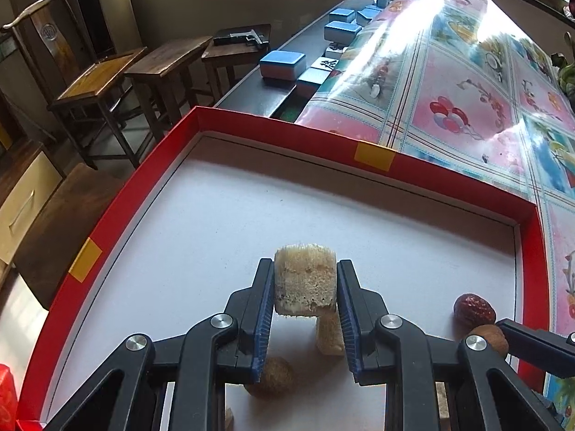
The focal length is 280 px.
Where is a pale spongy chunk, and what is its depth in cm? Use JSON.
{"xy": [303, 269], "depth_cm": 10.7}
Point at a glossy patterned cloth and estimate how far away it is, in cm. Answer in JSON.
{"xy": [441, 80], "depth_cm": 25.1}
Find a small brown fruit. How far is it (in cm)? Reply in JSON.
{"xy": [493, 334], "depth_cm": 10.0}
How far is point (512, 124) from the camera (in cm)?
25.5
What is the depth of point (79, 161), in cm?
122.2
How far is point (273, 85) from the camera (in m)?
0.270
